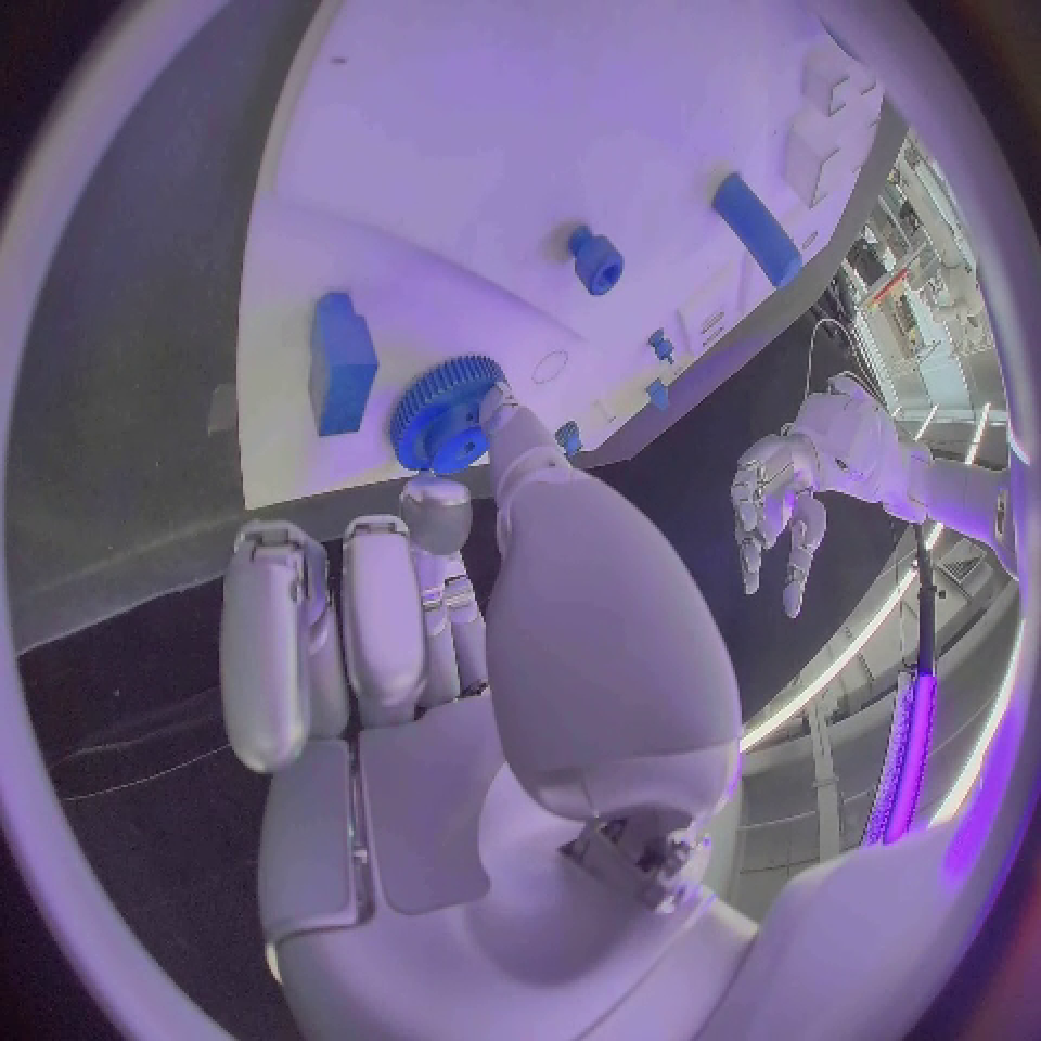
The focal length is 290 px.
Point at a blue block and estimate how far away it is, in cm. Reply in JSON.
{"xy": [345, 363], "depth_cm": 5.5}
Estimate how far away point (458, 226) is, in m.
0.063
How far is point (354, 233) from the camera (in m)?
0.052
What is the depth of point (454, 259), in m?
0.072
